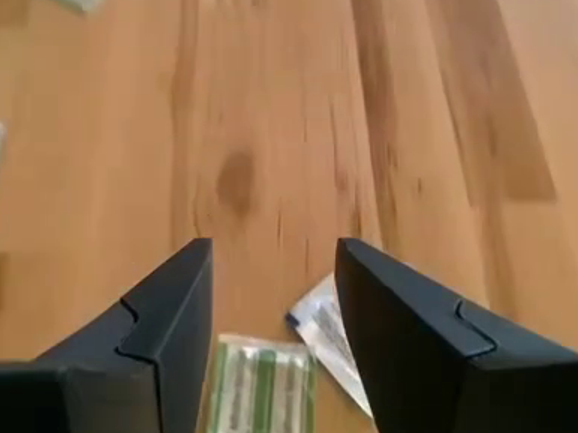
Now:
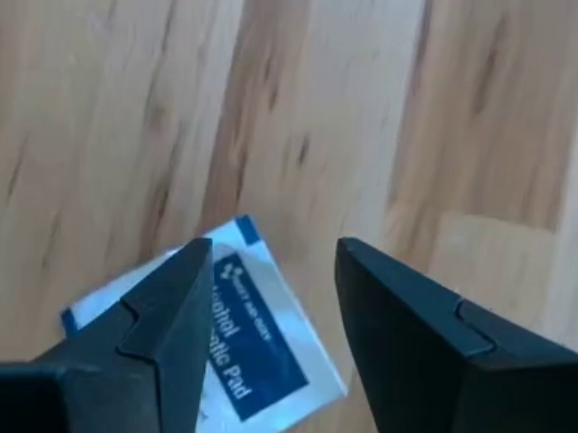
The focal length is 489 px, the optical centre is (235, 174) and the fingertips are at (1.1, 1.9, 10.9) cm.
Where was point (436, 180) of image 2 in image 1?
[488, 189]
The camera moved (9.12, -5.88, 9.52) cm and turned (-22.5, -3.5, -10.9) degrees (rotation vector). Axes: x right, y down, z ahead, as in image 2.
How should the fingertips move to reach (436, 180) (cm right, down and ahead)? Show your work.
In image 1: (488, 189)
Lens distortion: small
Corrected for the turn = (488, 189) rotated by (22.5, 3.5, 10.9) degrees = (552, 44)
Disparity in y = 44 - 180 = -136 px
Pixels from centre = 44 - 174 = -130 px
Depth = (focal length × move down - pixels from centre × move ahead) / disparity = (489 × (-5.88) - (-130) × 9.52) / (-136) = (-2875.32 - (-1237.6)) / (-136) = -1637.72 / (-136) = 12.0 cm
Right of the camera = (x - centre x) × depth / focal length = (436 - 235) × 12.0 / 489 = 4.9 cm
Down from the camera = (y - centre y) × depth / focal length = (180 - 174) × 12.0 / 489 = 0.1 cm
Offset = (right, down, depth) - fingertips = (4.9, 0.1, 12.0) - (1.1, 1.9, 10.9) = (3.8, -1.8, 1.1) cm
Would closing now pinch that exact spot? no
